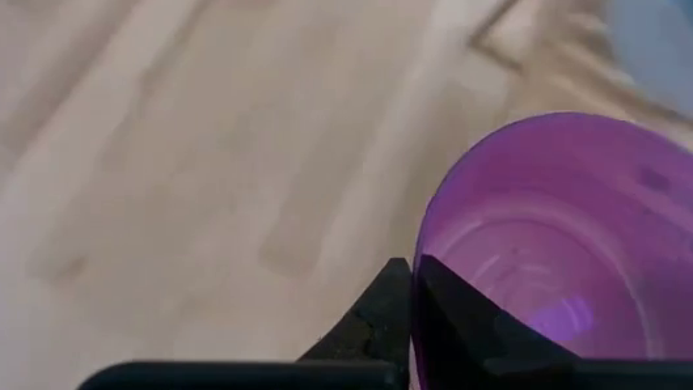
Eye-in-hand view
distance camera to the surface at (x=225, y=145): 37 cm
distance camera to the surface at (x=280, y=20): 40 cm
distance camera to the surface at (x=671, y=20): 21 cm
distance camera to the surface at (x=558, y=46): 26 cm
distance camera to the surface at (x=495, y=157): 13 cm
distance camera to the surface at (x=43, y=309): 31 cm
